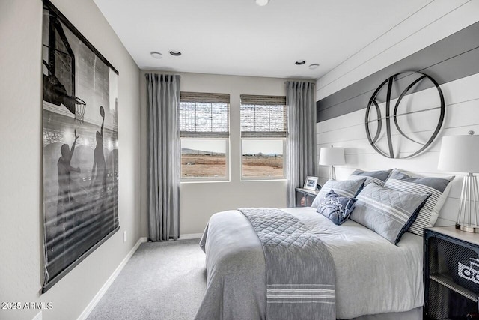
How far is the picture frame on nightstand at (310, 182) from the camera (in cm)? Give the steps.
Edge pixels: (312, 176), (310, 190)
Physical size ≈ 23.0 cm
Apparent size = sqrt((312 - 310)^2 + (190 - 176)^2) = 14 px
Focal length ≈ 230 px
Distance = focal length * physical size / apparent size = 230 * 23.0 / 14 = 377.9 cm
